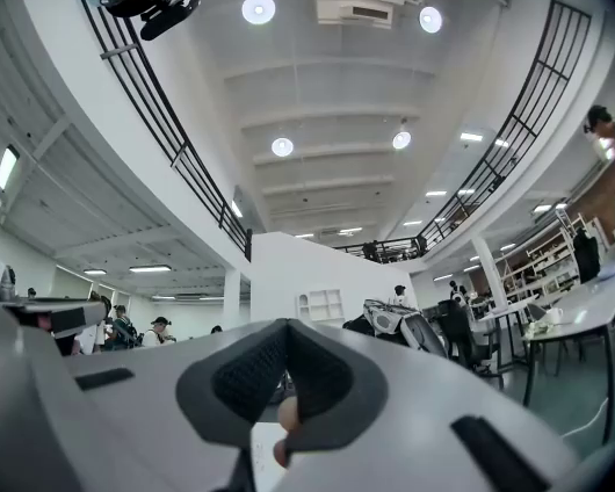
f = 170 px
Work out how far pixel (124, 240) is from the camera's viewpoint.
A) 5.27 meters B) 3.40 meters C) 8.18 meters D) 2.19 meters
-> D) 2.19 meters
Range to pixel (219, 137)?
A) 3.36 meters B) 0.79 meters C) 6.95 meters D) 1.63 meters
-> A) 3.36 meters
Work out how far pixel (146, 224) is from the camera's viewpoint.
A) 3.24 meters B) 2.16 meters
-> B) 2.16 meters
